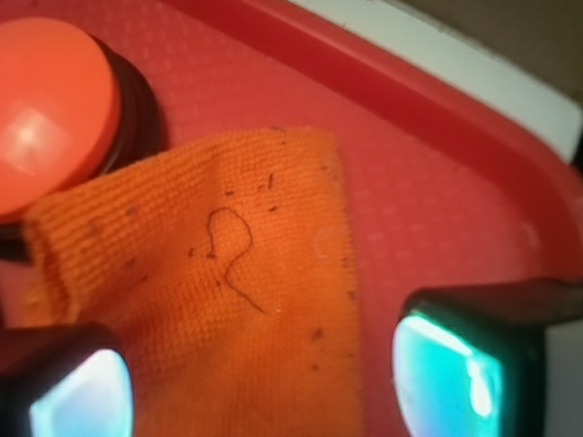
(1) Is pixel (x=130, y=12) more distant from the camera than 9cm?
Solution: Yes
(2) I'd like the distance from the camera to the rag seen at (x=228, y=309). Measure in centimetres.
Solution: About 11.1cm
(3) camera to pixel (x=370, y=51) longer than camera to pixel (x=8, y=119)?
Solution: Yes
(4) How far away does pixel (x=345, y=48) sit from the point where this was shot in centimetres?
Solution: About 13.7cm
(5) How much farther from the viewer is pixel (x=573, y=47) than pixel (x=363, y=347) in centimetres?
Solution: About 2.6cm
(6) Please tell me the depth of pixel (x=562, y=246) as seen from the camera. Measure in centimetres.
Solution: About 13.0cm
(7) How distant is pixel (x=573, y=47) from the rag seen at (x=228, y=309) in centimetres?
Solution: About 17.8cm
